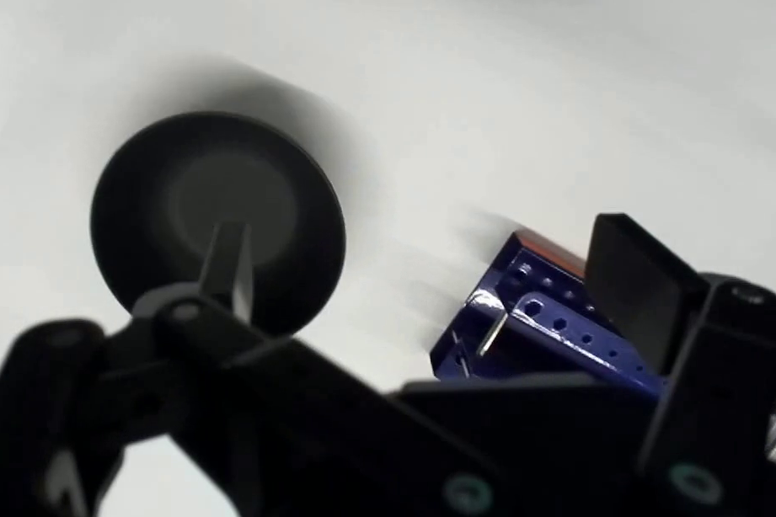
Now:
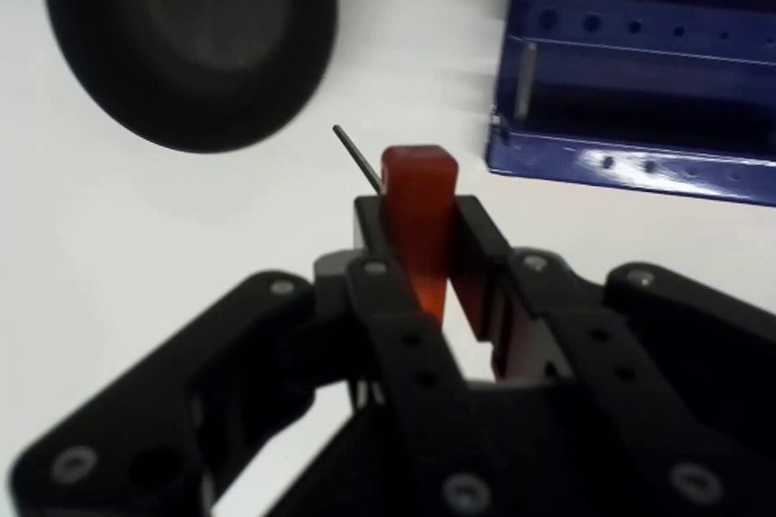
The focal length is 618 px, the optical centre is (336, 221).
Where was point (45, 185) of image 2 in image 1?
[21, 294]
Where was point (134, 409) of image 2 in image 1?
on the gripper
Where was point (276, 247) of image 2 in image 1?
hidden
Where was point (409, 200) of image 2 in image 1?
moved
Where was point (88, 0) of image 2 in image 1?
[126, 178]
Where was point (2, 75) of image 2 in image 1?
[11, 189]
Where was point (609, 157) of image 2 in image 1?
hidden
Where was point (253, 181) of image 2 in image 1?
hidden
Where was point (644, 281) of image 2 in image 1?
on the gripper
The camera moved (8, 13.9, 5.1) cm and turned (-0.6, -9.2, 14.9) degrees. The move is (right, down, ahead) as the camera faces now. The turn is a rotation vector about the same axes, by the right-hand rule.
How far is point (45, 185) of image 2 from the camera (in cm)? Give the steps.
In image 1: (21, 294)
Lens distortion: small
With the camera's turn undone = (21, 294) rotated by (0.6, 9.2, -14.9) degrees = (163, 344)
Shift in y = 344 - 185 = 159 px
Pixels from centre = 344 - 221 = 123 px
Depth = (focal length · move down - pixels from centre · move ahead) / shift = (618 · 13.9 - 123 · 5.1) / 159 = (8590.2 - 627.3) / 159 = 7962.9 / 159 = 50.1 cm
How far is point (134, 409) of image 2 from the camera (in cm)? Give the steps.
In image 1: it moves with the camera, so can't triangulate
Depth ≈ 8.8 cm
